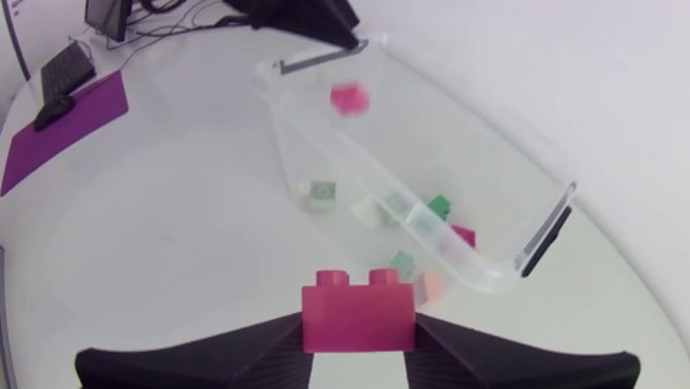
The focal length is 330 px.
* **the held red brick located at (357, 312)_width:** 1.9 centimeters.
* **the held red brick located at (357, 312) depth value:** 8.8 centimeters.
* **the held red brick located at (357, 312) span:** 3.1 centimeters.
